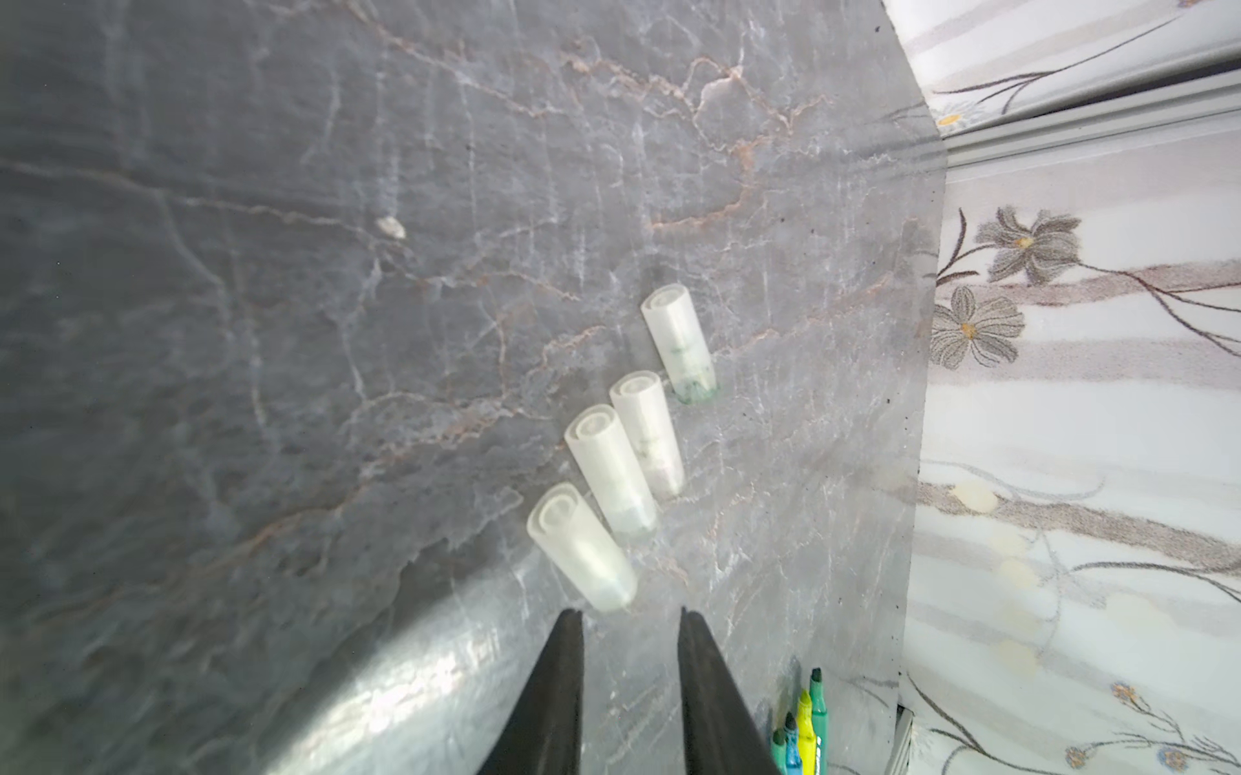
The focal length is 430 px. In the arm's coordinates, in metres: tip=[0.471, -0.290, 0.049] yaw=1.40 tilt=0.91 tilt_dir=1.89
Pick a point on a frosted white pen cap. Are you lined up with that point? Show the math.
Frosted white pen cap: pixel (566, 528)
Going straight down, the gripper lands at: (537, 579)
Offset right in the image ≈ 0.000 m
Offset up in the image ≈ 0.016 m
Image right, in the arm's axes = (cos(yaw), sin(yaw)) = (cos(1.40), sin(1.40)) = (0.170, 0.985)
Image up, in the arm's axes = (-sin(yaw), cos(yaw)) = (-0.985, 0.170)
Move = offset right × image right + offset up × image up = 0.000 × (0.170, 0.985) + 0.016 × (-0.985, 0.170) = (-0.016, 0.003) m
Goal = tip + move = (0.471, -0.290) + (-0.016, 0.003) = (0.455, -0.287) m
Length of the move = √((-0.016)² + 0.003²) = 0.016 m
Lined up (within 0.02 m)? 0.016 < 0.02, so yes
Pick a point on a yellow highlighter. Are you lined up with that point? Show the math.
Yellow highlighter: pixel (808, 741)
Going straight down, the gripper lands at: (537, 579)
Offset right in the image ≈ 0.182 m
Offset up in the image ≈ -0.162 m
Image right, in the arm's axes = (cos(yaw), sin(yaw)) = (cos(1.40), sin(1.40)) = (0.170, 0.985)
Image up, in the arm's axes = (-sin(yaw), cos(yaw)) = (-0.985, 0.170)
Move = offset right × image right + offset up × image up = 0.182 × (0.170, 0.985) + (-0.162) × (-0.985, 0.170) = (0.191, 0.152) m
Goal = tip + move = (0.471, -0.290) + (0.191, 0.152) = (0.662, -0.138) m
Length of the move = √(0.191² + 0.152²) = 0.244 m
Lined up (within 0.02 m)? 0.244 ≥ 0.02, so no
